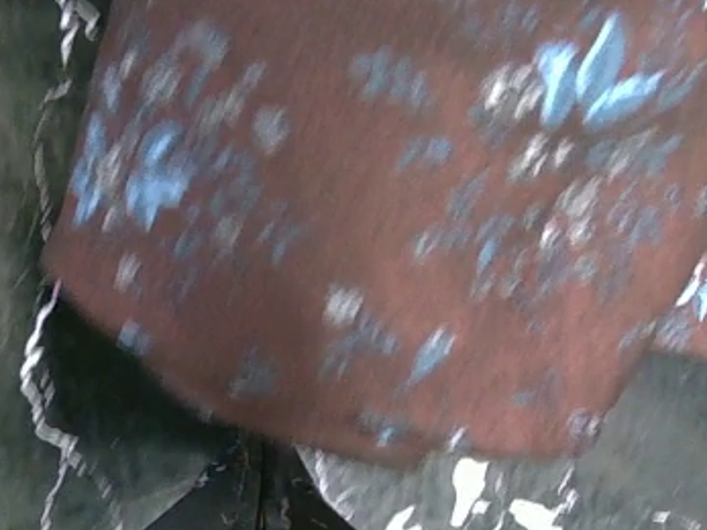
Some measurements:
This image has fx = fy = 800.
Q1. Is the point at 192,188 in excess of 6.3 centimetres from the lens?
A1. yes

Q2. Give me the depth of the point at 561,190. A rough figure will do. Say it as you would aloud.
A2. ten centimetres

Q3. How far does the camera sit from the point at 471,243? A rough figure will do. Say it as you would aloud.
A3. nine centimetres

Q4. Range to the point at 571,3? A rough figure will do. Say it as you would aloud.
A4. nine centimetres

Q5. What's the depth to the point at 94,243? A rough figure will do. Say it as you would aloud.
A5. nine centimetres

Q6. depth of the point at 620,60
A rough figure will do. Say it as you would aloud.
A6. nine centimetres

Q7. how far apart the point at 561,190 and the point at 280,202
A rough figure will do. Say it as you would aloud.
A7. three centimetres

